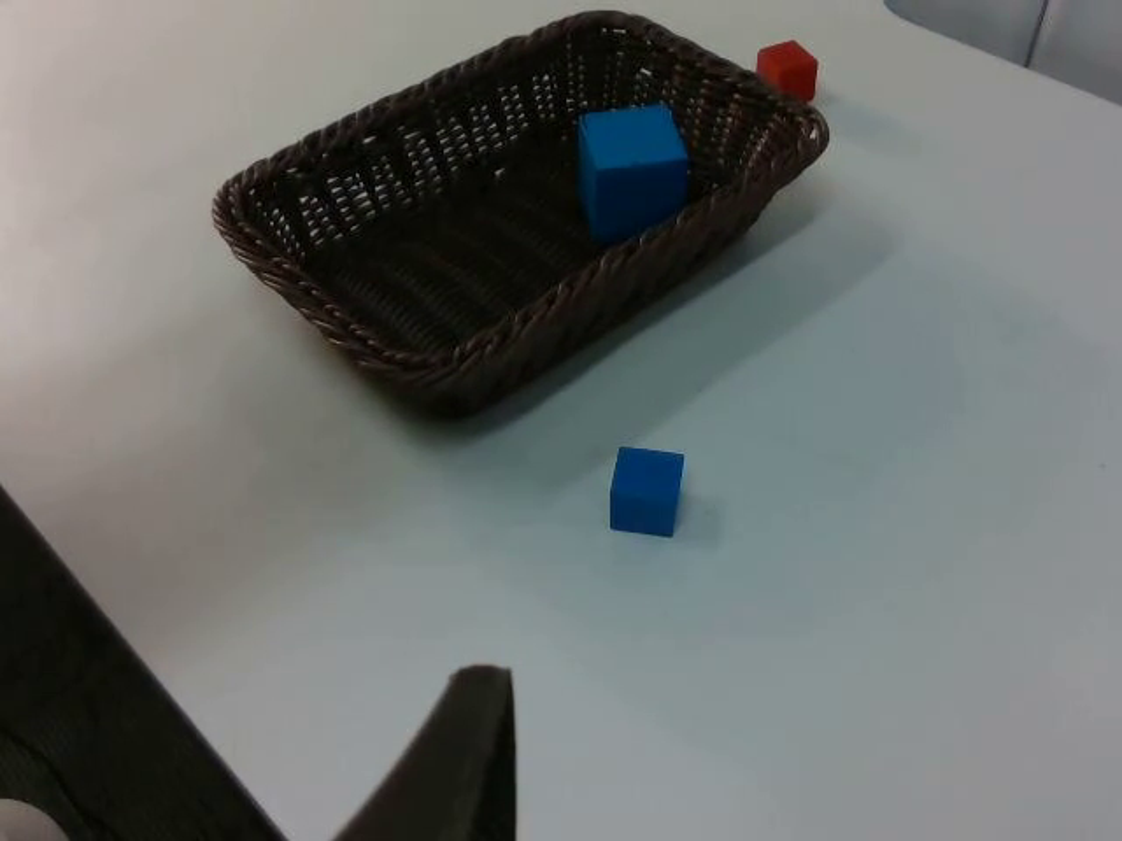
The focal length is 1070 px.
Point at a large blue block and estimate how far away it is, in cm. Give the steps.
Position in the image: (632, 167)
Edges: (579, 180), (687, 166)
Size in the image = √((687 − 579)² + (180 − 166)²) = 109 px
Actual size ≈ 5.9 cm
Depth = focal length × actual size ÷ size in the image = 1070 × 5.9 ÷ 109 = 57.9 cm
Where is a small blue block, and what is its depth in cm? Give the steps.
Position in the image: (647, 493)
Edges: (640, 532), (651, 450)
Size in the image = √((651 − 640)² + (532 − 450)²) = 83 px
Actual size ≈ 3.7 cm
Depth = focal length × actual size ÷ size in the image = 1070 × 3.7 ÷ 83 = 47.7 cm
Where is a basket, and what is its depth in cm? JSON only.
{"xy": [528, 323], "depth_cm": 48.0}
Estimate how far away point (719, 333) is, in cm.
56.2
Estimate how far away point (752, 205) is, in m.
0.56
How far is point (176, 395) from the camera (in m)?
0.54
